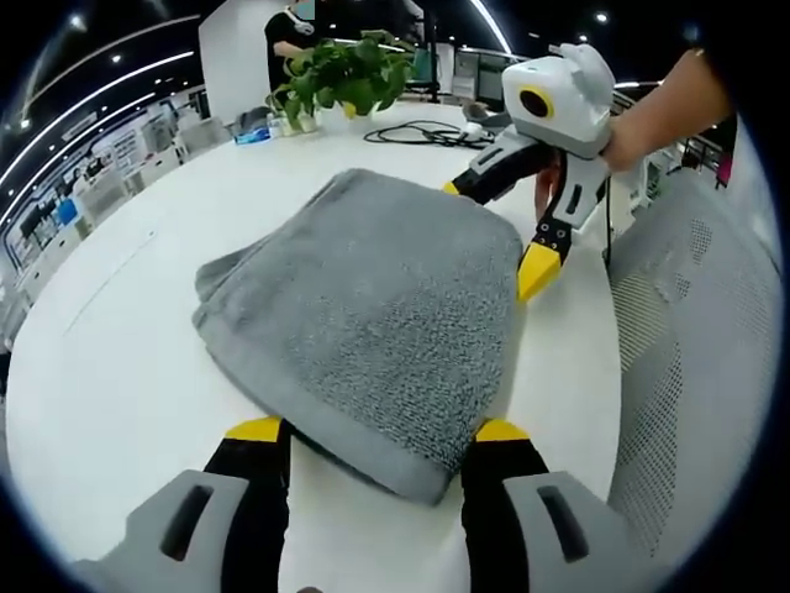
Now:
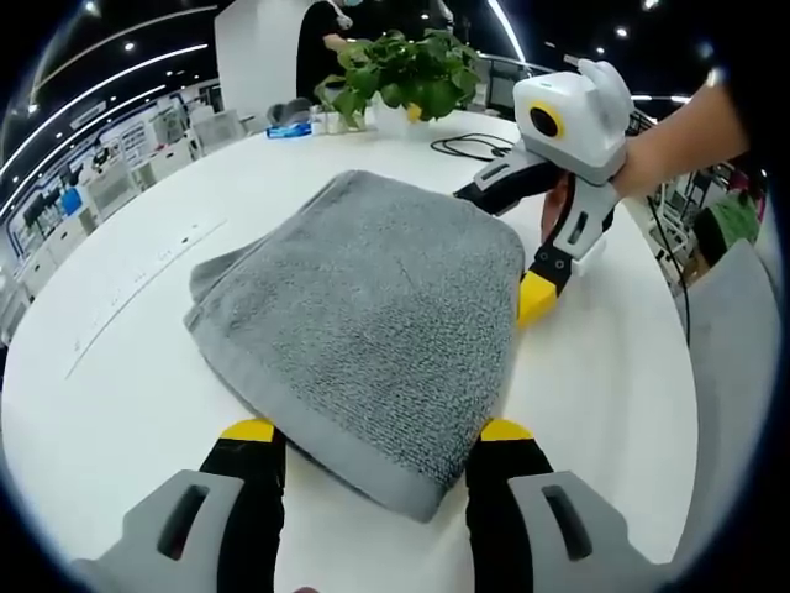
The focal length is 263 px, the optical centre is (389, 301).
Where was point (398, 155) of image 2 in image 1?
[328, 148]
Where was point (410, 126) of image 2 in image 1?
[350, 122]
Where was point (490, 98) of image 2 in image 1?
[478, 91]
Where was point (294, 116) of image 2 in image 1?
[255, 123]
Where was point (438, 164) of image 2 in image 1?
[358, 152]
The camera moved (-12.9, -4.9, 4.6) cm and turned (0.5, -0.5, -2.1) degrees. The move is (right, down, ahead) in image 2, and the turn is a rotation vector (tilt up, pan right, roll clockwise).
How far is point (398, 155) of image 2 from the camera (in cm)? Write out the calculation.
Same point in image 1: (328, 148)
Lens distortion: too large to triangulate
Depth ≈ 43.3 cm
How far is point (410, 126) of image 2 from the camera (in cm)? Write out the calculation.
Same point in image 1: (350, 122)
Lens distortion: too large to triangulate
Depth ≈ 51.6 cm
